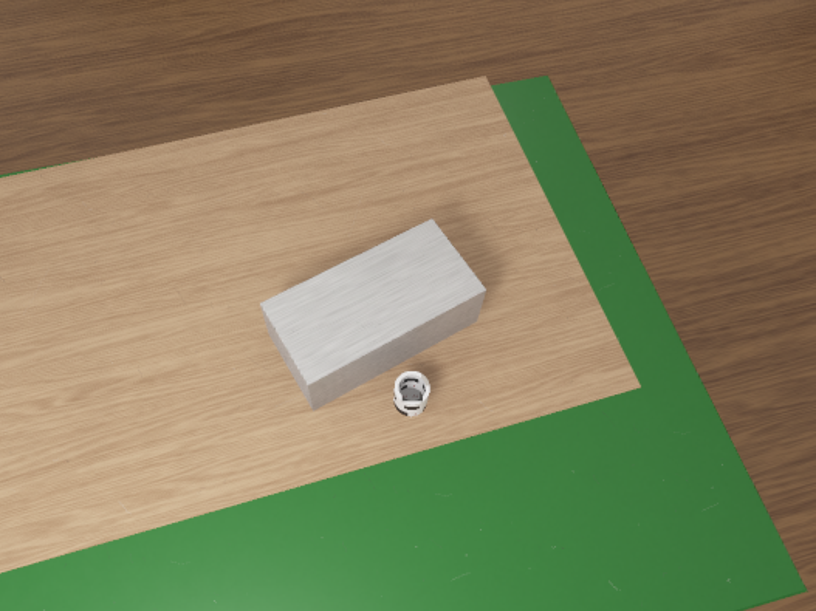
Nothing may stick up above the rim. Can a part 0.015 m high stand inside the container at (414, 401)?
Yes

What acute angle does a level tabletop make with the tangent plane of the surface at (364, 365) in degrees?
90°

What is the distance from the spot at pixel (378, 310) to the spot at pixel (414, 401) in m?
0.089 m

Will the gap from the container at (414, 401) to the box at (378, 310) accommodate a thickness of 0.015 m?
Yes

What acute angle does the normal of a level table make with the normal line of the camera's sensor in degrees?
28°

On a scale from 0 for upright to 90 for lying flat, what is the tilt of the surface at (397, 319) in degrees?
90°

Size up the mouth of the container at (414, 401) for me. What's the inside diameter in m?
0.025 m

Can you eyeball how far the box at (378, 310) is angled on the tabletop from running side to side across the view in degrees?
32°

